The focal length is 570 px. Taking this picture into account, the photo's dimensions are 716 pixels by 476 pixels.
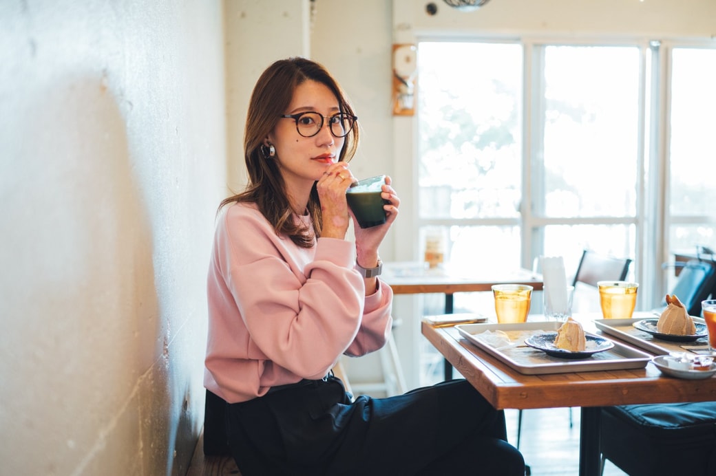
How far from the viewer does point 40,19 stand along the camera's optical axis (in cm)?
60

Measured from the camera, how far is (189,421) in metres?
1.42

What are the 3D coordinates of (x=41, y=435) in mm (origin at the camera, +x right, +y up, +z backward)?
(-326, -204, -588)

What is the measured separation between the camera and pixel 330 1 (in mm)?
3357

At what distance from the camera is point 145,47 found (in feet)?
3.37

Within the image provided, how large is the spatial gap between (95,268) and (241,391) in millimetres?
420

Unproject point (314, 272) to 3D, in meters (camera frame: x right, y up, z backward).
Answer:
(-0.08, -0.06, -1.08)

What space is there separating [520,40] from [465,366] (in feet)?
9.70

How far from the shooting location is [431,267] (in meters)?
2.81

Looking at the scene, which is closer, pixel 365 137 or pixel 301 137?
pixel 301 137

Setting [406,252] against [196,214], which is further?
[406,252]

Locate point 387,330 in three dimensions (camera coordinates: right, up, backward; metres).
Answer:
(0.07, -0.22, -1.37)

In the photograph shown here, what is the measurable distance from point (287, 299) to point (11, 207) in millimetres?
546

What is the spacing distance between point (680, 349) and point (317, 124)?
88 centimetres

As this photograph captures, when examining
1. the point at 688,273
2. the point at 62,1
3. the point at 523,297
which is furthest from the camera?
the point at 688,273

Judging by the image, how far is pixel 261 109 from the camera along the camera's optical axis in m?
1.26

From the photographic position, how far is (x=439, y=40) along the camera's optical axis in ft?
11.5

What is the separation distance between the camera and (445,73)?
11.6 feet

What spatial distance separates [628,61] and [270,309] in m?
3.44

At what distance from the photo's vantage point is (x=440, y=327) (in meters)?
1.42

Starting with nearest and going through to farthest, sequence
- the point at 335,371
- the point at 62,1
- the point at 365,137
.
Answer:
the point at 62,1 < the point at 335,371 < the point at 365,137

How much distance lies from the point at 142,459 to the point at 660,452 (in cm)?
128

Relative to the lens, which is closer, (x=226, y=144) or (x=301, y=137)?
(x=301, y=137)
